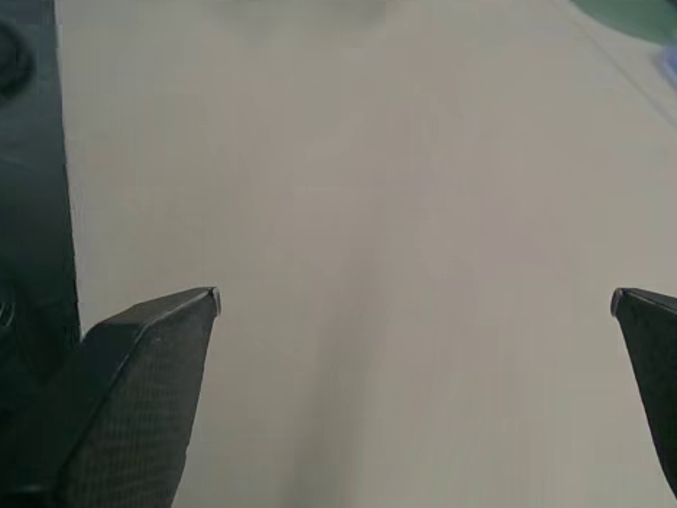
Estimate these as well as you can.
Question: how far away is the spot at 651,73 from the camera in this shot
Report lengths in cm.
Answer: 43.5cm

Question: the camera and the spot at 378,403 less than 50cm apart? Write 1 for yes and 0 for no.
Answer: 1

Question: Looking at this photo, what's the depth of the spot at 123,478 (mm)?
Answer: 66mm

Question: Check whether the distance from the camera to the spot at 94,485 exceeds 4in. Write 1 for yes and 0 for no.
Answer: 0

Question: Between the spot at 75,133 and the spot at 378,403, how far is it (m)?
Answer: 0.204m

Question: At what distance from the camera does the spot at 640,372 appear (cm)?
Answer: 9.0cm

